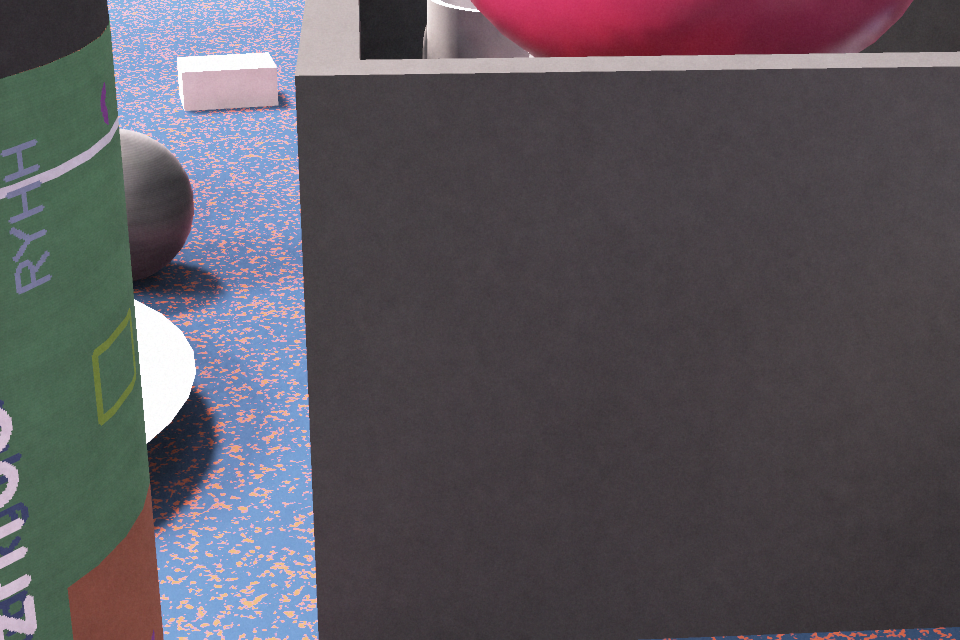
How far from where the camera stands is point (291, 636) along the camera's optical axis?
327mm

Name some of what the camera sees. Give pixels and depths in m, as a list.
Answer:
- block [227,81]: 0.709 m

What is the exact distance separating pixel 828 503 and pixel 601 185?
0.084 meters

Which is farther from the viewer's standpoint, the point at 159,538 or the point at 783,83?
the point at 159,538

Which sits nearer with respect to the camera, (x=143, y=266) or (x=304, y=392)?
(x=304, y=392)

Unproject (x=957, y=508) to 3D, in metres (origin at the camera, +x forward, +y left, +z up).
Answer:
(0.320, -0.097, -0.038)

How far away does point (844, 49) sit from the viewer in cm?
41.4

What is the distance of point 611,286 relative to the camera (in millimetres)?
296

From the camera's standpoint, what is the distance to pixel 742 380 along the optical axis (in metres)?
0.305

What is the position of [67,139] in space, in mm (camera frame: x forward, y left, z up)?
(161, 42, 18)

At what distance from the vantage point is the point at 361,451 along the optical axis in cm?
30.5

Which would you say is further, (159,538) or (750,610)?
(159,538)

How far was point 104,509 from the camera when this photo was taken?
17.8cm

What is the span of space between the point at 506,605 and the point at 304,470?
0.298 feet

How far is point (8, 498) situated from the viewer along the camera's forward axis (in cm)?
16.3

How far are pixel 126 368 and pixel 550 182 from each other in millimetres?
122

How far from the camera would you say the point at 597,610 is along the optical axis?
1.060 feet

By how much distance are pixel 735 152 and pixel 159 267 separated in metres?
0.265
